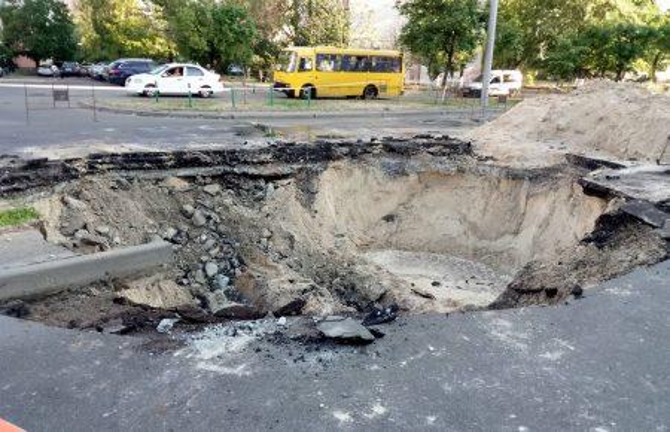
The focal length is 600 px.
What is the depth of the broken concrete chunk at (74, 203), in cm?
906.2
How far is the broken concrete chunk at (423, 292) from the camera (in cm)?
970.3
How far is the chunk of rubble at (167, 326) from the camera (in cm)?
549.2
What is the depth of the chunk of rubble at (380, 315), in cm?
565.0
